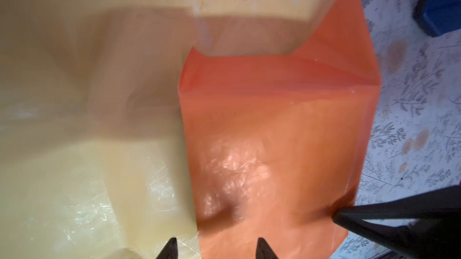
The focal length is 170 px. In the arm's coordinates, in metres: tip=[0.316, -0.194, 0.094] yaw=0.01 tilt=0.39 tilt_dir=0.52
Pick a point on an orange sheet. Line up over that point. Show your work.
Orange sheet: pixel (278, 115)
Going straight down, the gripper lands at: (208, 229)
Error right in the image ≈ 0.042 m
Error up in the image ≈ 0.066 m
Image right, in the arm's axes = (cos(yaw), sin(yaw)) = (cos(0.01), sin(0.01)) = (1.000, 0.010)
Image up, in the arm's axes = (-sin(yaw), cos(yaw)) = (-0.010, 1.000)
Move = error right · image right + error up · image up = 0.042 · (1.000, 0.010) + 0.066 · (-0.010, 1.000) = (0.041, 0.066) m
Target = tip + move = (0.316, -0.194) + (0.041, 0.066) = (0.357, -0.128) m
Distance to move = √(0.041² + 0.066²) = 0.078 m
Already lined up (within 0.02 m)? 0.078 ≥ 0.02, so no
